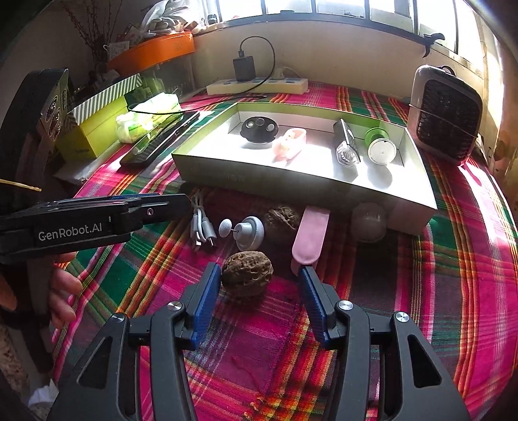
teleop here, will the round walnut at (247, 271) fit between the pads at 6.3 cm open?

Yes

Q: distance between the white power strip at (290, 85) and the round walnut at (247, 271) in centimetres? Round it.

41 cm

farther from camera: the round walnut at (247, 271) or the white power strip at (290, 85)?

The white power strip

